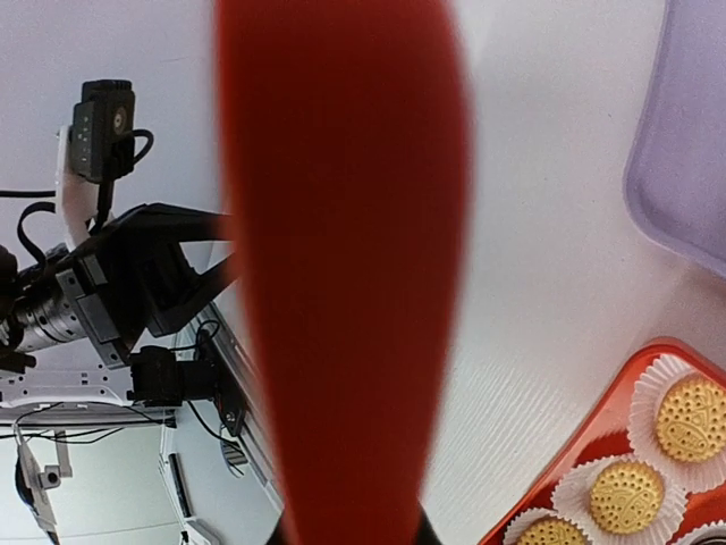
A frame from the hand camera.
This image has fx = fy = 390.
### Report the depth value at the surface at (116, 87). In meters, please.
The surface at (116, 87) sits about 0.163 meters away.

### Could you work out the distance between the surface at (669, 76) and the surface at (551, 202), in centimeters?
Around 12.4 centimeters, point to point.

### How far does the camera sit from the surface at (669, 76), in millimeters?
About 169 millimeters.

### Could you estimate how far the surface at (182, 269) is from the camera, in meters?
I'd estimate 0.198 meters.

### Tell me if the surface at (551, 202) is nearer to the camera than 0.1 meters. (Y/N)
N

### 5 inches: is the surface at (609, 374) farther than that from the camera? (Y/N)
Y

